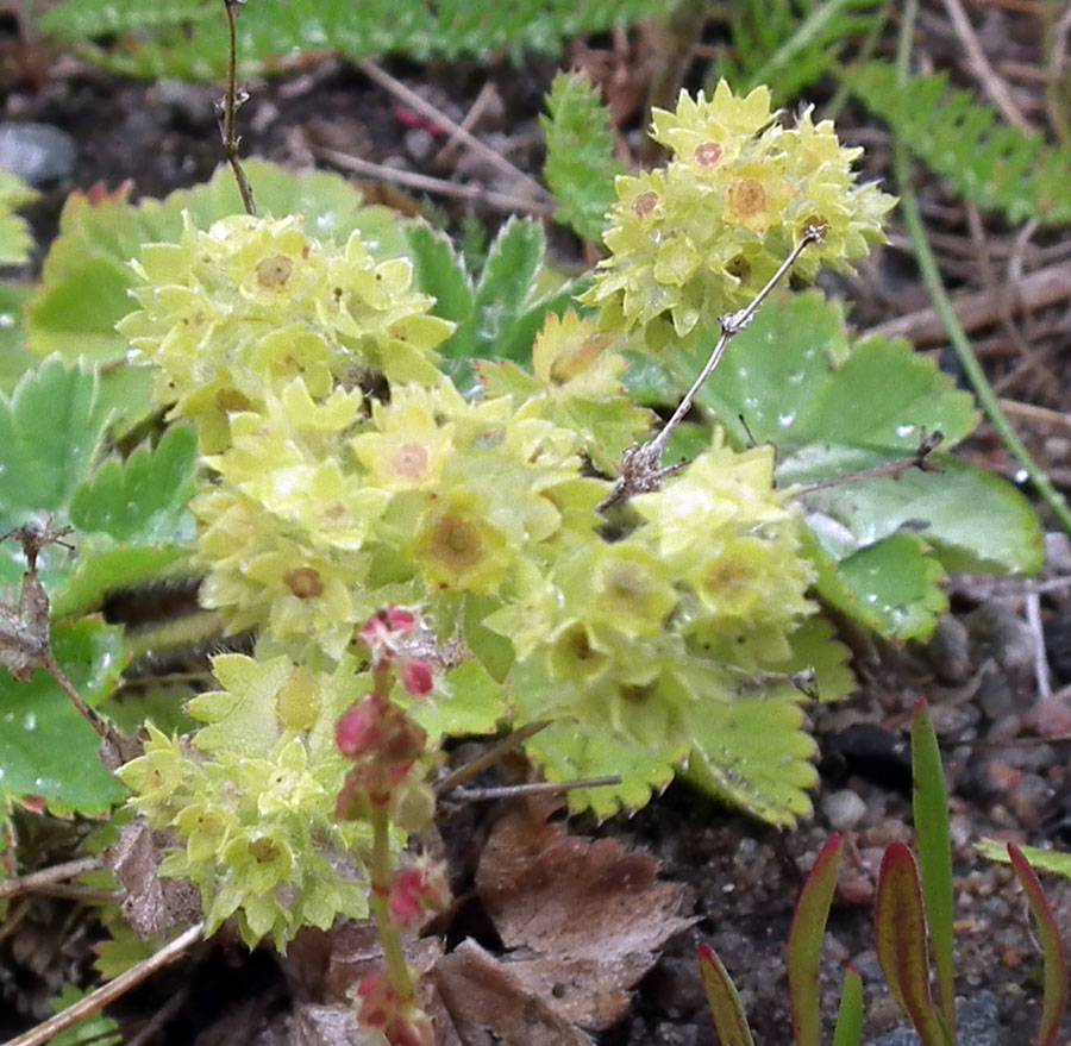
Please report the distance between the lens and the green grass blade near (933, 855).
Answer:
86mm
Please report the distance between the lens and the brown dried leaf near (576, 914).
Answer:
96mm
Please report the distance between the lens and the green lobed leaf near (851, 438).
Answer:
115mm
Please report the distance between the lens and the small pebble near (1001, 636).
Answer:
114mm
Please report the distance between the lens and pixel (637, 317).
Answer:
87mm
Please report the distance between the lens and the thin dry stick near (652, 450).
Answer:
85mm
